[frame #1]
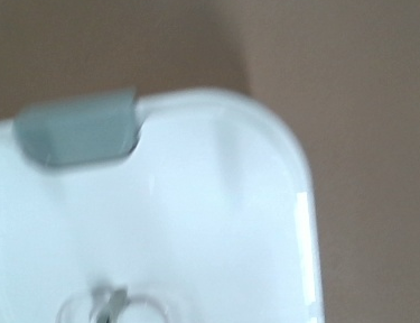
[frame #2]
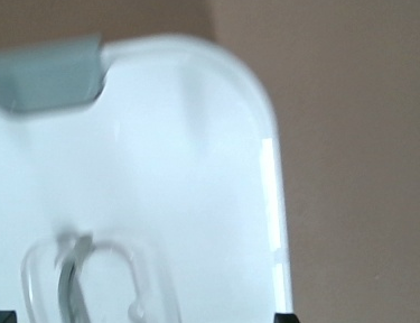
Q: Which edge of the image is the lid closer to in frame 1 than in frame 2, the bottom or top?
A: Bottom.
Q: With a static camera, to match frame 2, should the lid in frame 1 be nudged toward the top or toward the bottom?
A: Toward the top.
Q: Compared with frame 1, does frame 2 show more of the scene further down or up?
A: Down.
